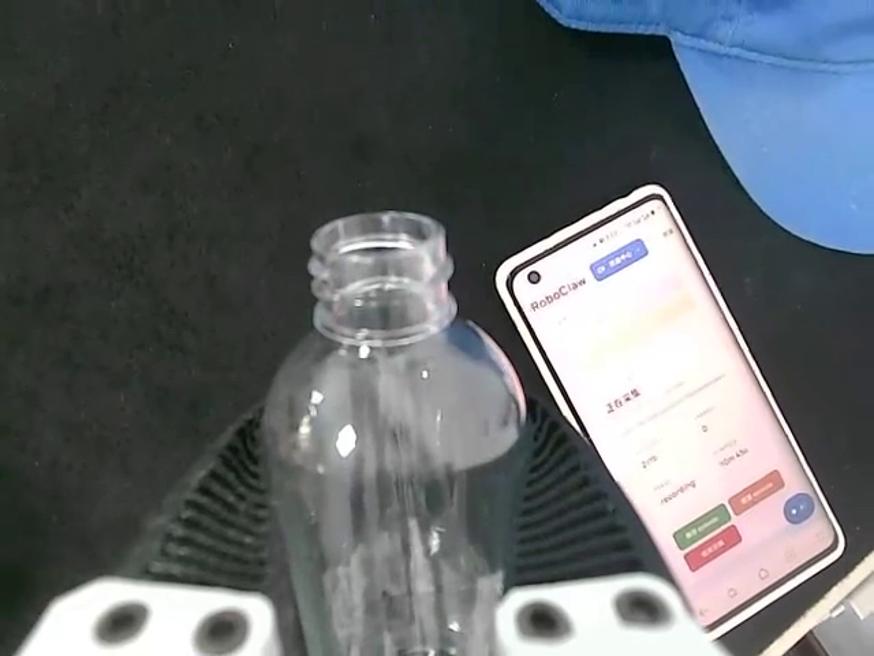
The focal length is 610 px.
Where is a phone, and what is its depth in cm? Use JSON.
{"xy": [617, 308], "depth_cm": 24.4}
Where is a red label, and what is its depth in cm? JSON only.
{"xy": [727, 539], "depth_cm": 24.5}
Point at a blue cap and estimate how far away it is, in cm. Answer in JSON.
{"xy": [779, 71], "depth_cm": 24.8}
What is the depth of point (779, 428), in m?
0.252
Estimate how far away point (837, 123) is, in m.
0.256
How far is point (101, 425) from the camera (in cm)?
21.6
